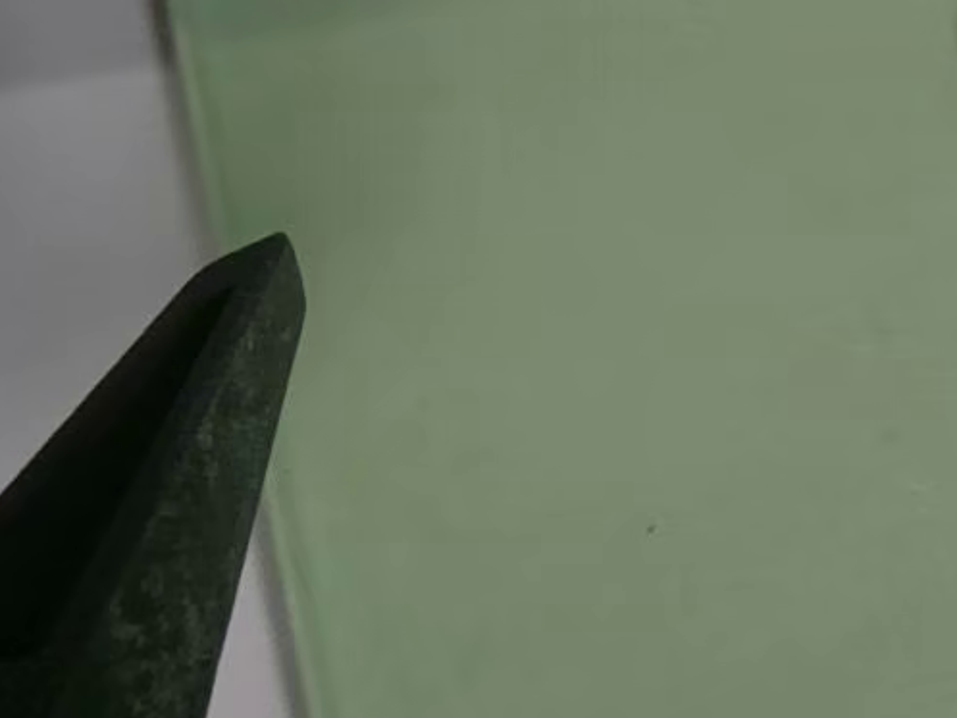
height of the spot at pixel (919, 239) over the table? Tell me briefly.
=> Its height is 0.000m.
